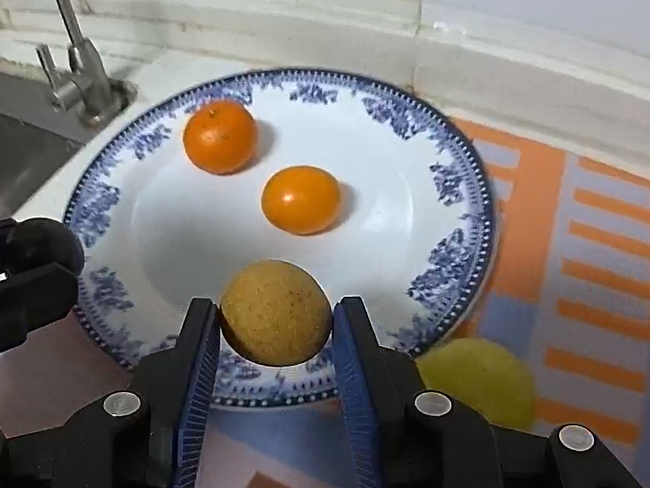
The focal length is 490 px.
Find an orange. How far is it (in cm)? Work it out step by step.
Location: (221, 137)
Edge pixels: (182, 137), (257, 137)
Apparent size = 257 - 182 = 75 px
Physical size ~ 4.0 cm
Depth = focal length * physical size / apparent size = 490 * 4.0 / 75 = 26.1 cm
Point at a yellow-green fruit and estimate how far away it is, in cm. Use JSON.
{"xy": [481, 374], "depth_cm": 13.3}
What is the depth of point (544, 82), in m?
0.255
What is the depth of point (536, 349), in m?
0.176
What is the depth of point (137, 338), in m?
0.191
